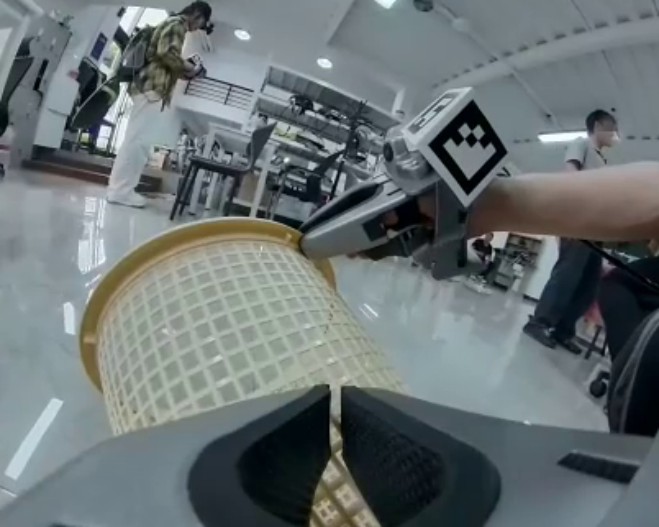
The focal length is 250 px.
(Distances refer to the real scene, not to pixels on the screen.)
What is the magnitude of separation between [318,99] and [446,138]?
365.9cm

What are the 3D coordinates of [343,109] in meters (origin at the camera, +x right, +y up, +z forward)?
(0.190, 2.171, 3.165)

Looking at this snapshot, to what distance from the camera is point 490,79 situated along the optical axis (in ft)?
8.26

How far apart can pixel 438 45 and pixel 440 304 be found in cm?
338.2

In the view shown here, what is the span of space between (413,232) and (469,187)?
67 millimetres

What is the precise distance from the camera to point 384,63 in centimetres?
323.8

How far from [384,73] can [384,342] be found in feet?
13.78

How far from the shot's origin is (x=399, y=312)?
102.3 cm

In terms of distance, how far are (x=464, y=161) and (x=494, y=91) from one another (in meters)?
4.38

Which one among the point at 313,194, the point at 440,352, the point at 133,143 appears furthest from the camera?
the point at 313,194

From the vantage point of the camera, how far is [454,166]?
166 millimetres

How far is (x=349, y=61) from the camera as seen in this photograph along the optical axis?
3.13 metres

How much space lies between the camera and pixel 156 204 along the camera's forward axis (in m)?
1.93

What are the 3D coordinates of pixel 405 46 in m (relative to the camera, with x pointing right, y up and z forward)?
(1.049, 3.025, 2.728)

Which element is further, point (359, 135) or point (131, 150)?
point (359, 135)

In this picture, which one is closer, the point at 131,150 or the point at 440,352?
the point at 440,352

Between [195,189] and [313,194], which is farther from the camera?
[313,194]

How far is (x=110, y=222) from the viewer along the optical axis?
3.247ft

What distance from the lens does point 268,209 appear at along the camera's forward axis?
274.8 cm

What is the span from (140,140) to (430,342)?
203.0cm

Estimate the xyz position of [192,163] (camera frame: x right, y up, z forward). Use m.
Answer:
(-0.850, 0.621, 1.375)

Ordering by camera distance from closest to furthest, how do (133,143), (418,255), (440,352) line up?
1. (418,255)
2. (440,352)
3. (133,143)

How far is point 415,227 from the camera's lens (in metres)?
0.22
